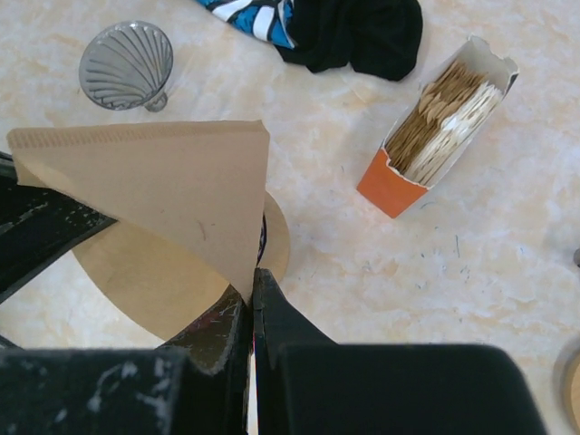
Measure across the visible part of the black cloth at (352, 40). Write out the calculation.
Real size ~ 15.0 cm
Endpoints: (294, 40), (420, 40)
Apparent size = 420 - 294 = 126 px
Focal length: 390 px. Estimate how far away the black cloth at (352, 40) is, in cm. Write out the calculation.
Distance = focal length * real size / apparent size = 390 * 15.0 / 126 = 46.4 cm
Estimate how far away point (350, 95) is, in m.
0.481
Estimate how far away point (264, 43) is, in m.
0.511
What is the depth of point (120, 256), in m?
0.165
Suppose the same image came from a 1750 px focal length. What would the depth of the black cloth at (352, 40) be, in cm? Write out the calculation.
Distance = focal length * real size / apparent size = 1750 * 15.0 / 126 = 208.3 cm
